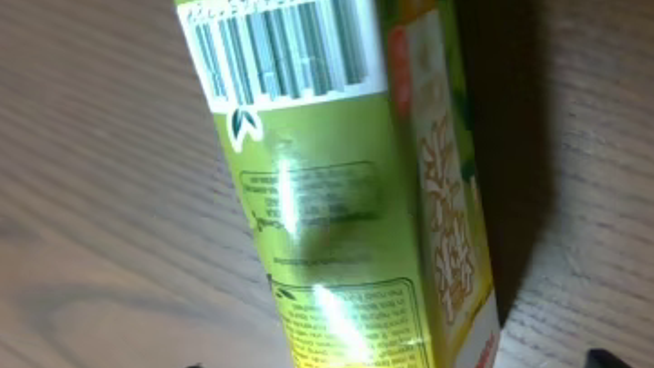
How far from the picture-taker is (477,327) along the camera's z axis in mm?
140

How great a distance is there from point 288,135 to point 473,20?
64mm

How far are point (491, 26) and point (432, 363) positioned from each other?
0.079 metres

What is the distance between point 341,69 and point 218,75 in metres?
0.022

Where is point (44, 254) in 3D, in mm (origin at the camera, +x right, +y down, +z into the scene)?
(-109, 28, 239)

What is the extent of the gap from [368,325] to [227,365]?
12.6 centimetres

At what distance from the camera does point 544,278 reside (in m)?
0.157

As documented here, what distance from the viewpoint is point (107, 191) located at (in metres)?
0.211

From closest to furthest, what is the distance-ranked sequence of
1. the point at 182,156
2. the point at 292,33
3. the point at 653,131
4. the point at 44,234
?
the point at 292,33 → the point at 653,131 → the point at 182,156 → the point at 44,234

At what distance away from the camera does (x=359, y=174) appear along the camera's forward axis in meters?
0.102

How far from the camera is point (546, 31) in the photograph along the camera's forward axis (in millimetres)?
133

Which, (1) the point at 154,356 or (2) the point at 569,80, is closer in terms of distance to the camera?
(2) the point at 569,80

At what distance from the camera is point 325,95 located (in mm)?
97

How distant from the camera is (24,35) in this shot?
198 mm

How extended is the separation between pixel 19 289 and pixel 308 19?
21.7cm

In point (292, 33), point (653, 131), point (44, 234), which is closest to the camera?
point (292, 33)

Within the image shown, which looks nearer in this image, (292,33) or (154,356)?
(292,33)

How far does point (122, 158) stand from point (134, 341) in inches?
3.19

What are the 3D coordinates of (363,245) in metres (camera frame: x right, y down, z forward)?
(0.007, 0.011, 0.107)

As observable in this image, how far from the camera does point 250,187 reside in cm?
10.9

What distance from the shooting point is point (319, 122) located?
9.9 cm

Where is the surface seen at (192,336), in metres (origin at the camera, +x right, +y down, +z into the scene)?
(-0.049, 0.057, 0.225)

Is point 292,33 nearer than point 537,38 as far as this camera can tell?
Yes
